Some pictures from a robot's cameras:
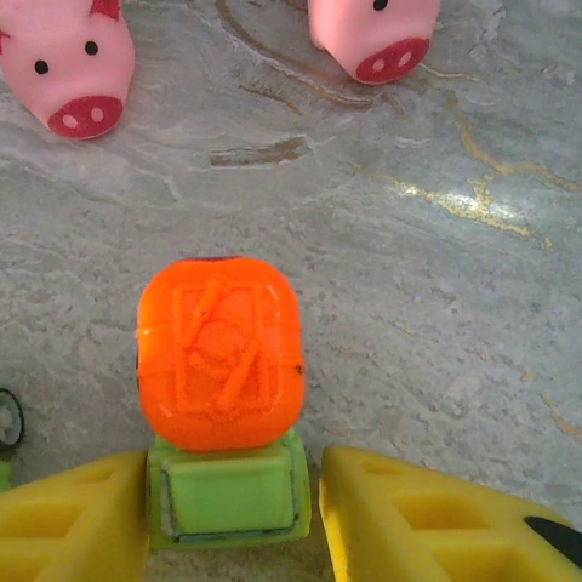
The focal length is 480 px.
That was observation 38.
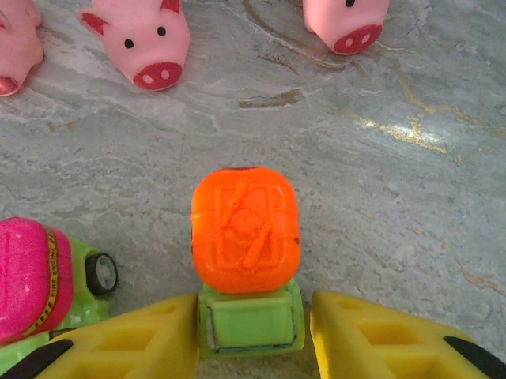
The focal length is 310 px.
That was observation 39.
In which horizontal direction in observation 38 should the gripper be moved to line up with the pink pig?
right
